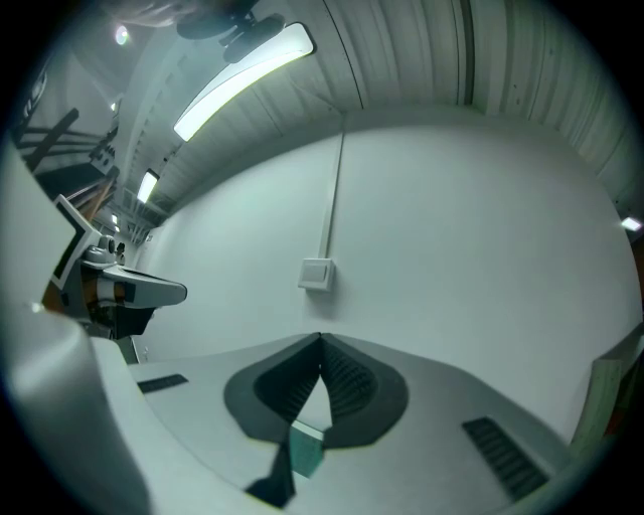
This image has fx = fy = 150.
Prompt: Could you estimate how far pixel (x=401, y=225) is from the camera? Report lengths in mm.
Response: Estimated at 400 mm.

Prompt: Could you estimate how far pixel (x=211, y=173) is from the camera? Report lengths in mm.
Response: Estimated at 1524 mm.

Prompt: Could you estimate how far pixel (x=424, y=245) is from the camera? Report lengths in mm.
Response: Estimated at 355 mm.

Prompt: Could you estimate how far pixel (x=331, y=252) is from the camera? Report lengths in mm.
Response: Estimated at 453 mm.

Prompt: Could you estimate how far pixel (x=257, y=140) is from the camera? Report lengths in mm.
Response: Estimated at 1160 mm.

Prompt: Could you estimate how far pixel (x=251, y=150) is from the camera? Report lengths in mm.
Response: Estimated at 1240 mm.

